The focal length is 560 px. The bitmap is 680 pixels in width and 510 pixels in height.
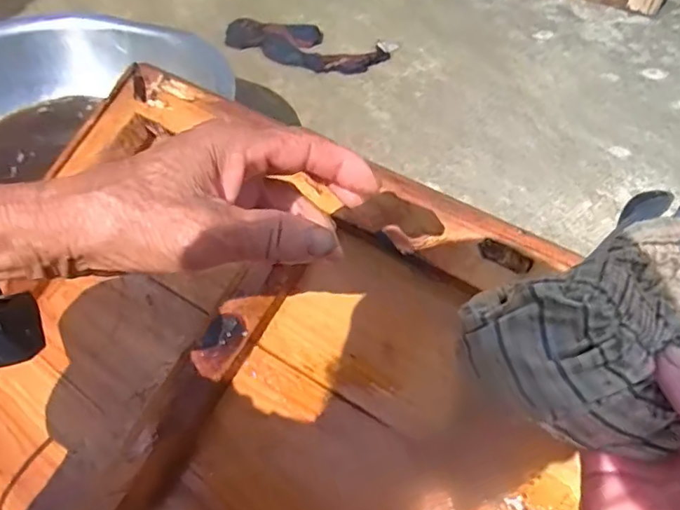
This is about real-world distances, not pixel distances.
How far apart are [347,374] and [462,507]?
0.118 meters

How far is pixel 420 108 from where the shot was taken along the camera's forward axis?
0.912 meters

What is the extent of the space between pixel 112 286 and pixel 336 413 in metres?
0.227

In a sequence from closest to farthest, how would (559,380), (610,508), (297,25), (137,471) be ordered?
(559,380) → (610,508) → (137,471) → (297,25)

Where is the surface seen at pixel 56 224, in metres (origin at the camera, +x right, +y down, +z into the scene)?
(-0.109, -0.011, 0.224)

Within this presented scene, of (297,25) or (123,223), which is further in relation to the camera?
(297,25)

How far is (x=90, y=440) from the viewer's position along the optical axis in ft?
1.457

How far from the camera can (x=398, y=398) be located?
1.274 ft

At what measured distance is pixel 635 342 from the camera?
0.178m

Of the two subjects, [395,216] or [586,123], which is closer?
[395,216]

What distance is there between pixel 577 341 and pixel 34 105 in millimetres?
902

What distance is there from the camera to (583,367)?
17.4cm

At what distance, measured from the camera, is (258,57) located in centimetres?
99.1

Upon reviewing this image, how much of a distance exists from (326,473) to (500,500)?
0.392ft

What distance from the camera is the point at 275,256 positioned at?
23.7 cm

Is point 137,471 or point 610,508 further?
point 137,471

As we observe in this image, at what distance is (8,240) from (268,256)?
10.0 cm

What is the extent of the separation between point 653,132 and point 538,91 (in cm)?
19.2

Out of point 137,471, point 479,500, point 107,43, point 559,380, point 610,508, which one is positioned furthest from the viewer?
point 107,43

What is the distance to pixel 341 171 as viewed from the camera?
259 mm

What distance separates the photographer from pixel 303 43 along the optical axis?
40.58 inches

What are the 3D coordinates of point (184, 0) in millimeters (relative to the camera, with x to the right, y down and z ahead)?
(-326, -534, 1228)

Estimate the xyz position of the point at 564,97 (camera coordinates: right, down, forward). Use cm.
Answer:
(37.3, -26.0, 92.3)
